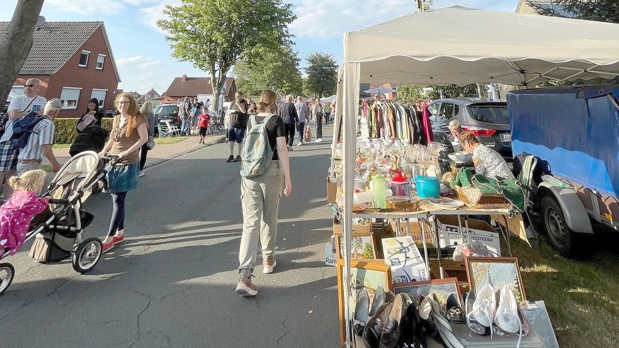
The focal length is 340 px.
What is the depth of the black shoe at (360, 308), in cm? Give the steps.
Opposite edges: (364, 288), (358, 335)
Actual span parallel to the image plane ≈ 34.6 cm
Apparent span = √((364 − 358)² + (335 − 288)²) = 47 px
Distance from the camera = focal length × actual span ÷ apparent span = 340 × 34.6 ÷ 47 = 250.3 cm
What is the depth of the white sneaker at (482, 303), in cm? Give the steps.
Opposite edges: (489, 284), (481, 324)
Actual span parallel to the image plane ≈ 29.5 cm
Apparent span = √((489 − 481)² + (324 − 284)²) = 41 px
Distance from the camera = focal length × actual span ÷ apparent span = 340 × 29.5 ÷ 41 = 244.6 cm
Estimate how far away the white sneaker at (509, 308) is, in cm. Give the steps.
Opposite edges: (504, 284), (515, 333)
Actual span parallel to the image plane ≈ 34.6 cm
Apparent span = √((515 − 504)² + (333 − 284)²) = 50 px
Distance from the camera = focal length × actual span ÷ apparent span = 340 × 34.6 ÷ 50 = 235.3 cm
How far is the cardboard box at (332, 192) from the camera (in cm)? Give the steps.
Opposite edges: (329, 177), (329, 204)
Actual span parallel to the image plane ≈ 33.6 cm
Apparent span = 204 − 177 = 27 px
Distance from the camera = focal length × actual span ÷ apparent span = 340 × 33.6 ÷ 27 = 423.1 cm
